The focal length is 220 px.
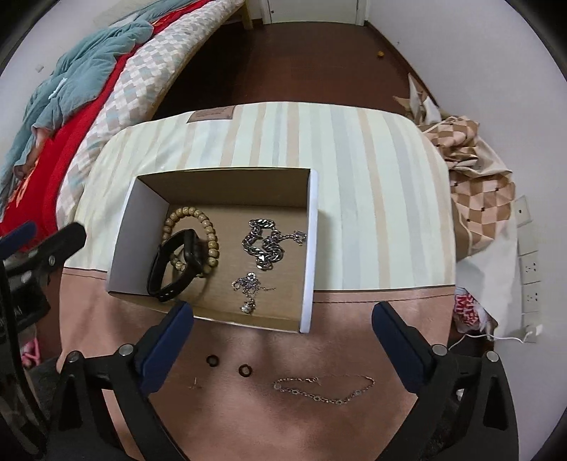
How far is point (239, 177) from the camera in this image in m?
0.18

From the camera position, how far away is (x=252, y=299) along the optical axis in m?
0.21

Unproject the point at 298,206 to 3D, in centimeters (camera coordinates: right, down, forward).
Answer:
(1.7, -3.6, 22.8)

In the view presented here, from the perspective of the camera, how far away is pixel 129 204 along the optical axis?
17.6cm

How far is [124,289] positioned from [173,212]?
10.9 centimetres

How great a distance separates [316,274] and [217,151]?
198 millimetres

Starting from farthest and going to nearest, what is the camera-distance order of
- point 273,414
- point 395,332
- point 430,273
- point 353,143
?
point 353,143 → point 430,273 → point 273,414 → point 395,332

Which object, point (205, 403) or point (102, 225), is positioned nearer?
point (205, 403)

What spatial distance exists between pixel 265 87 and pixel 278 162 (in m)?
0.97

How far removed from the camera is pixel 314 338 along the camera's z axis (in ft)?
0.64

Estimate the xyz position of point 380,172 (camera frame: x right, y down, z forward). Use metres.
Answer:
(0.117, -0.082, 0.232)

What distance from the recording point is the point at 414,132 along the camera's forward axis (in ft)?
0.78

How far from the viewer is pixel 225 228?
231 mm

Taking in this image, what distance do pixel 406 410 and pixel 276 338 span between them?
6.88 inches

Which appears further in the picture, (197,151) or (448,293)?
(197,151)

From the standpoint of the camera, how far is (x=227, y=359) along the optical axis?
0.636ft

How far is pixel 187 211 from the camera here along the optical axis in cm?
23.4
